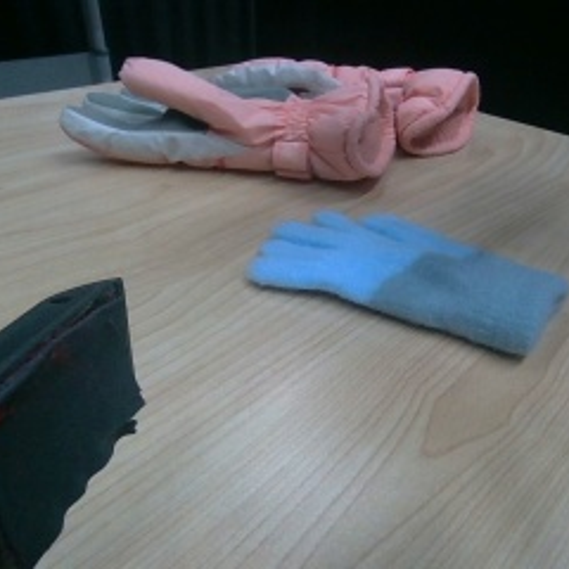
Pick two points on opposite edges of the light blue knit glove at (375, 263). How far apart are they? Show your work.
True span ≈ 13.3 cm
Edges: (271, 235), (554, 313)
Span in pixels = sqrt((554 - 271)^2 + (313 - 235)^2) = 294 px
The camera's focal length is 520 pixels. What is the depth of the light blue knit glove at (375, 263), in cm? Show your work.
Depth = focal length * true span / span in pixels = 520 * 13.3 / 294 = 23.5 cm
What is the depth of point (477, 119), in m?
0.47
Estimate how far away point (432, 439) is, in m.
0.16
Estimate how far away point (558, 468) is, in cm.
15.8
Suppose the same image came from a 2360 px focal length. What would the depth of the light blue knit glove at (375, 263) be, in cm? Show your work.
Depth = focal length * true span / span in pixels = 2360 * 13.3 / 294 = 106.8 cm
